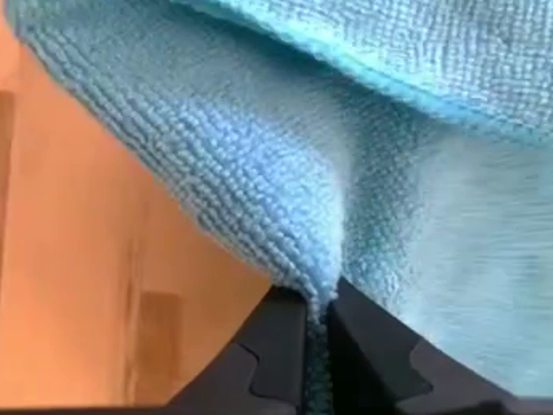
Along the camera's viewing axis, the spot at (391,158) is 0.125 meters out.
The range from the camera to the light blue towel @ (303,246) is 0.095 meters.
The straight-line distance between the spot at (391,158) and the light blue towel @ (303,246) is 0.042 meters.
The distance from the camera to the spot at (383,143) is 0.124 meters.
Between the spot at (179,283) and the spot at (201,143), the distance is 0.062 meters.
